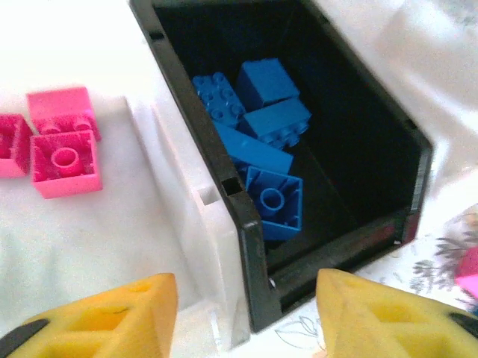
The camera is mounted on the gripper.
- Would the left arm have the shorter reach to the white tray located at (x=161, y=224), if arms stood at the photo's left and right edges?
- yes
- Pushing it away from the image centre, which direction does the black tray located at (x=351, y=142) go: right or left?
- right
